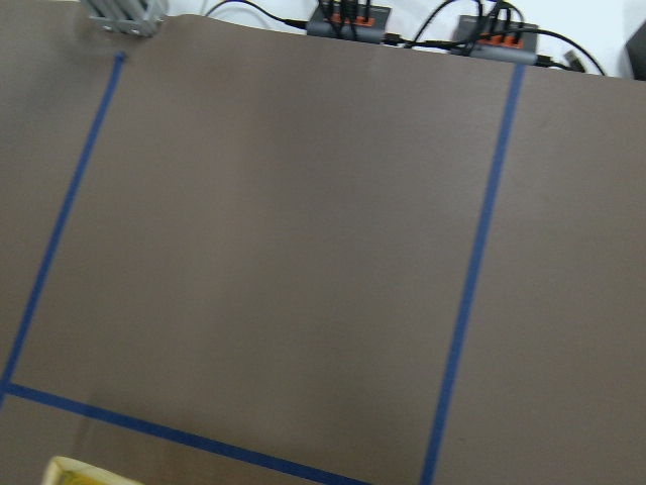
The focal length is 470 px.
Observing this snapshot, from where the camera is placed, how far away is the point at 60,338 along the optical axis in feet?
1.432

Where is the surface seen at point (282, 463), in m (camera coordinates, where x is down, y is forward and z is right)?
(0.189, 0.396, -0.035)

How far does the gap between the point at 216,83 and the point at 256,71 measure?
0.043m

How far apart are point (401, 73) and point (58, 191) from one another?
0.360 m

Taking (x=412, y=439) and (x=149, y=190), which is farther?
(x=149, y=190)

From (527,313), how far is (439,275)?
0.080 metres

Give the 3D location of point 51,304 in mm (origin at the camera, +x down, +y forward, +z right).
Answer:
(61, 444, -259)

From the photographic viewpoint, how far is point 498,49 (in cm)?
49.4

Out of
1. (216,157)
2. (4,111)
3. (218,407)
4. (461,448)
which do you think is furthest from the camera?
(4,111)

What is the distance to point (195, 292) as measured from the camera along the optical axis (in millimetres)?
432

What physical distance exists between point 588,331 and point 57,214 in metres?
0.504

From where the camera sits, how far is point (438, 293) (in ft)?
1.346

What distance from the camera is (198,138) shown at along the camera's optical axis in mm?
462

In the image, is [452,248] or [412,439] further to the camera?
[452,248]

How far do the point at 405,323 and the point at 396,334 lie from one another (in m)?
0.013

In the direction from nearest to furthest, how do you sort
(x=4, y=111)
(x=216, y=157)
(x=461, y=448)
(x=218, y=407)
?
(x=461, y=448) → (x=218, y=407) → (x=216, y=157) → (x=4, y=111)

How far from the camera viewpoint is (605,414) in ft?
1.242

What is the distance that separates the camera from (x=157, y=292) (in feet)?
1.430

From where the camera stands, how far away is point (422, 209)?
42.6 cm

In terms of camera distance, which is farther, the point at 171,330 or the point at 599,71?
the point at 599,71

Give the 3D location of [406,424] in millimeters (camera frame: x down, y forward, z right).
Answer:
(155, 392, 70)

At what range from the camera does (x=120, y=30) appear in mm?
490

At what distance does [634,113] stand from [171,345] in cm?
47.2
